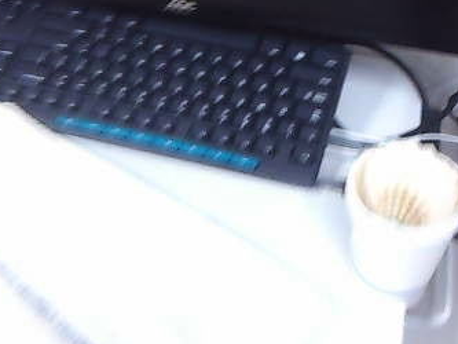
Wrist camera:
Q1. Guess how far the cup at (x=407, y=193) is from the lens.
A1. approx. 403 mm

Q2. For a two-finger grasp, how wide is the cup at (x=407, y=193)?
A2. approx. 68 mm

